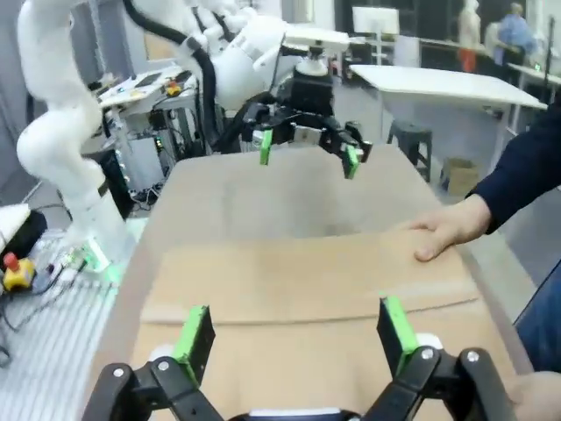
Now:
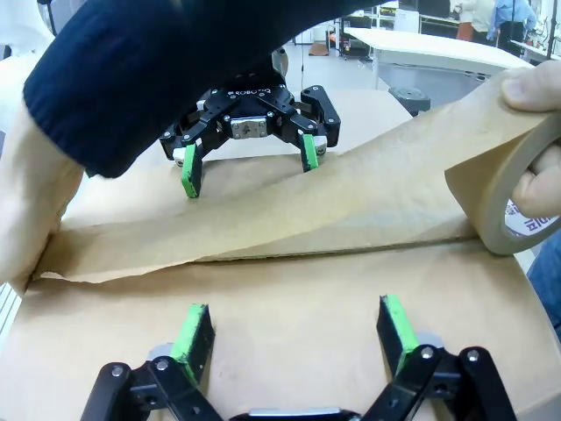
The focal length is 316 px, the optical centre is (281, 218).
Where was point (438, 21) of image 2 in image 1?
[438, 44]
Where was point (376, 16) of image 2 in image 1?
[377, 42]
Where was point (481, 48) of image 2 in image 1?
[480, 81]
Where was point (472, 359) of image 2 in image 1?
on the gripper
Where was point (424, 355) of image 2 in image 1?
on the gripper
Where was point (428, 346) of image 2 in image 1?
on the gripper
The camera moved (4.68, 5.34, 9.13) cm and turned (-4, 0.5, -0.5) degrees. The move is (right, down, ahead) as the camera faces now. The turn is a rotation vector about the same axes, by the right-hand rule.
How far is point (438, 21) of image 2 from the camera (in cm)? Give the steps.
Match in image 1: (438, 44)
Lens distortion: too large to triangulate
Estimated depth: about 397.6 cm
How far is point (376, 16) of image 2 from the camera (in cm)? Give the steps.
Match in image 1: (377, 42)
Lens distortion: too large to triangulate
Estimated depth: about 343.6 cm
